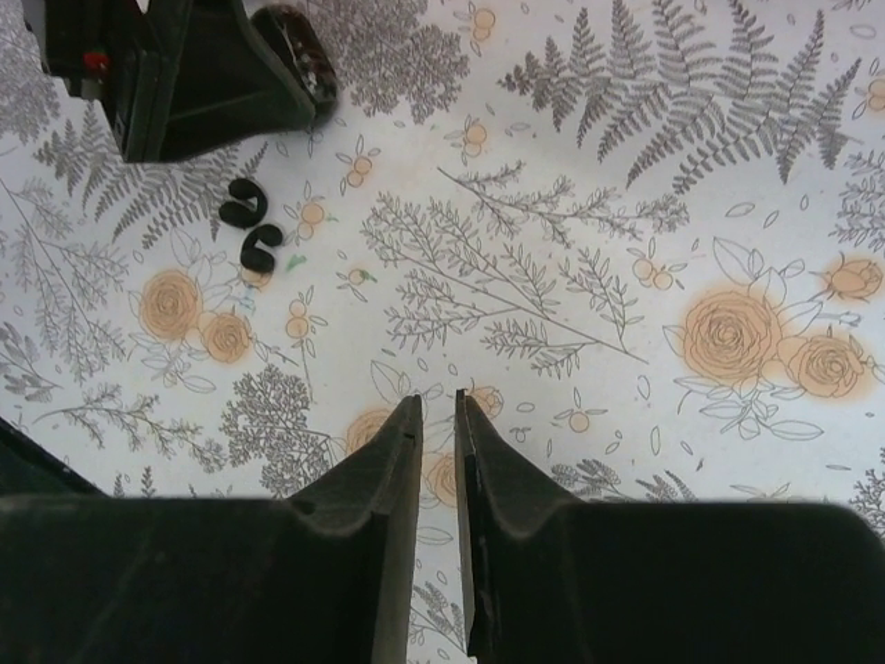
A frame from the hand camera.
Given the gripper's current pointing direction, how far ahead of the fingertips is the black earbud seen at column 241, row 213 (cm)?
15.2 cm

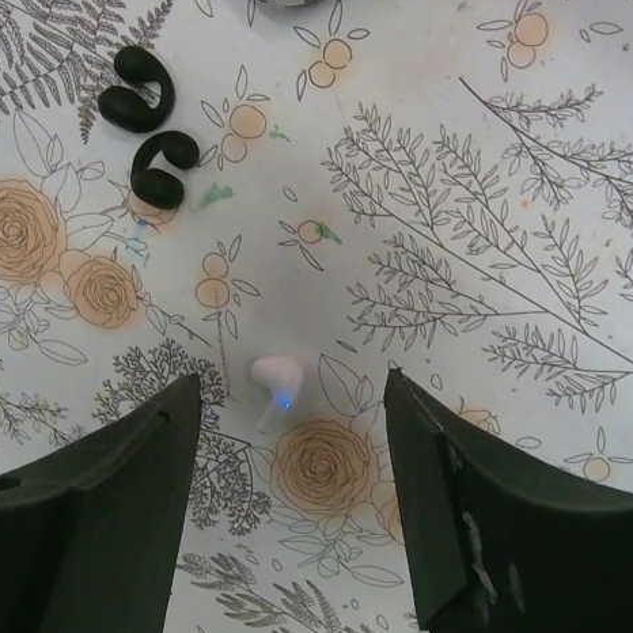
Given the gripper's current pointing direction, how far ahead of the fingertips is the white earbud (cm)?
3.0 cm

